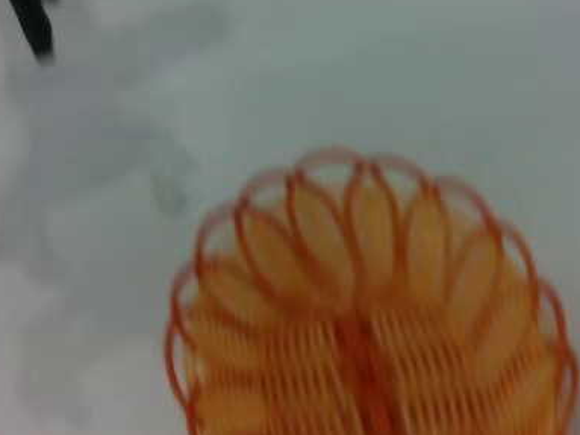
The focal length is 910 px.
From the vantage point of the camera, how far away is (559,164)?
1.497ft

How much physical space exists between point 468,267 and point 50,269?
0.686 ft

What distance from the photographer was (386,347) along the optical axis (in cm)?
35.9

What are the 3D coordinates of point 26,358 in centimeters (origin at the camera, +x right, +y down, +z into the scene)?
(-11.6, 6.2, 41.8)

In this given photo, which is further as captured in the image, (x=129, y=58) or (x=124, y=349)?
(x=129, y=58)

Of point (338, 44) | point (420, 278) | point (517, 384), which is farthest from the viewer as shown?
point (338, 44)

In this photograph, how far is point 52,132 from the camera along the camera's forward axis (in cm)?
53.0

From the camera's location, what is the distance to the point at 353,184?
0.387 metres

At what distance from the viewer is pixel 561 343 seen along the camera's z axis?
0.309 m

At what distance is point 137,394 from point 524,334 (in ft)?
0.547

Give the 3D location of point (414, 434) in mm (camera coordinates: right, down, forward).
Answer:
(45, 79, 333)

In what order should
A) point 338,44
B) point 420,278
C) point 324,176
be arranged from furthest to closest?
1. point 338,44
2. point 324,176
3. point 420,278

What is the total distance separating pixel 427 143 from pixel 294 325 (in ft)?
0.508

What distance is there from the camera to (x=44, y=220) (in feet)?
1.575

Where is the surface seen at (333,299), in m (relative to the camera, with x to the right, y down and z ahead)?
(0.018, 0.034, 0.378)

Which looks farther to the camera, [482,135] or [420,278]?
[482,135]

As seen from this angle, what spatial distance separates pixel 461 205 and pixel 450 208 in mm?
75

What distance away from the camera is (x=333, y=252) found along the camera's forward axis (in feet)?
1.274

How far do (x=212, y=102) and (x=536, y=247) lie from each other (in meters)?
0.209

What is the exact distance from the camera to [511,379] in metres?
0.329

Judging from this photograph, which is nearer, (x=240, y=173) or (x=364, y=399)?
(x=364, y=399)

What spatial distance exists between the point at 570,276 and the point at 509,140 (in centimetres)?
9.7

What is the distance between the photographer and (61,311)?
435 mm
